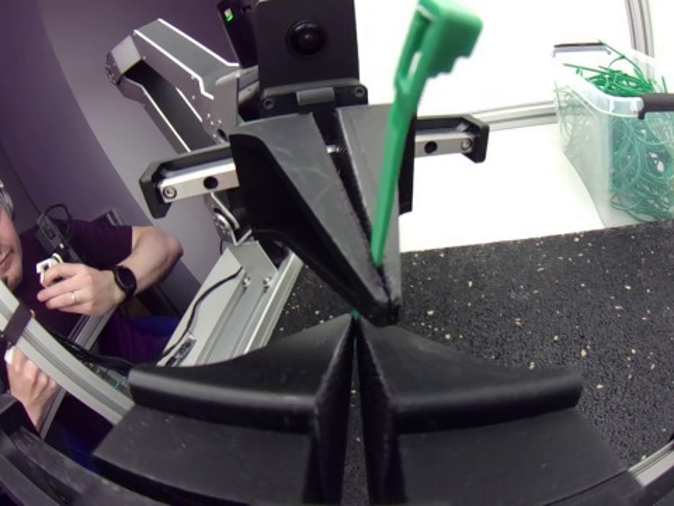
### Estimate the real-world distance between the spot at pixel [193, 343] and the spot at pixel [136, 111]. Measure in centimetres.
125.4

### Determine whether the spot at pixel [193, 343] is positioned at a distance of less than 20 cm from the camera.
no

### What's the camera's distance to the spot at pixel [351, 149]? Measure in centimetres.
9.7

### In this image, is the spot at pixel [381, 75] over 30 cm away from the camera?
yes

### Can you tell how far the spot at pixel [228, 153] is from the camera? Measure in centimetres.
13.1

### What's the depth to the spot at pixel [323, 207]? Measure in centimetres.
8.1

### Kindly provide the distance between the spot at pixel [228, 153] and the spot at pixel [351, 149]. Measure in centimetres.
6.4

